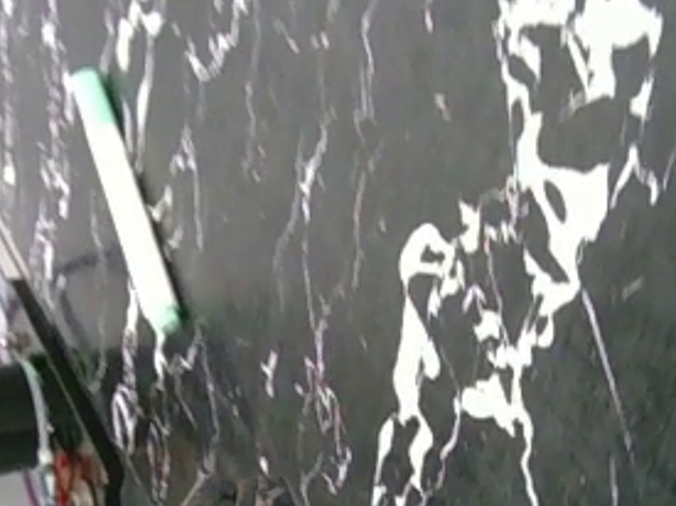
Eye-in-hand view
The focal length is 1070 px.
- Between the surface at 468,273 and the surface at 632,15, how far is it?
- 0.069m.
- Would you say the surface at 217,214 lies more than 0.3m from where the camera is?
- Yes.
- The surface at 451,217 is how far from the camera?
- 0.241m.
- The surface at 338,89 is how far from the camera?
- 0.280m.
